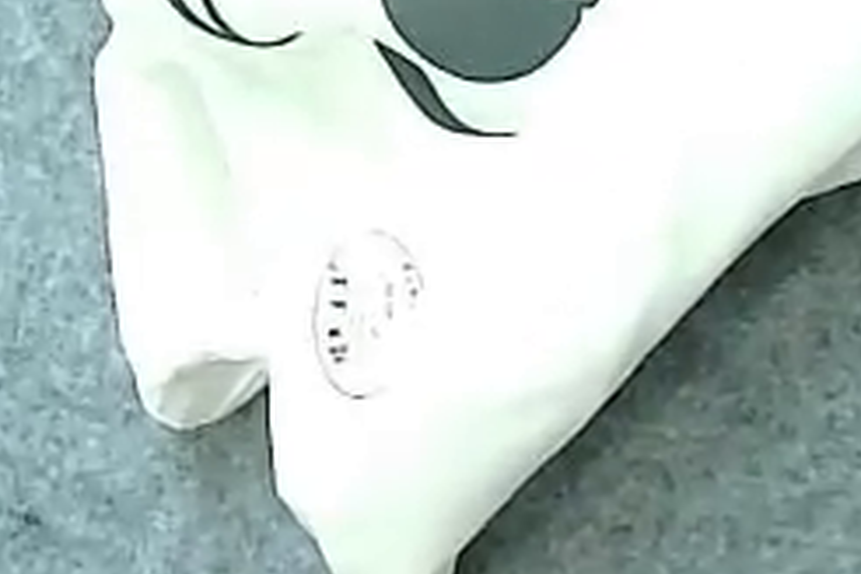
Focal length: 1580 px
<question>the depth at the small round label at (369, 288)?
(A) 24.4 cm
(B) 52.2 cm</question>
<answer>(A)</answer>
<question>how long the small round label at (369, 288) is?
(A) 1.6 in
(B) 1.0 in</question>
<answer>(B)</answer>
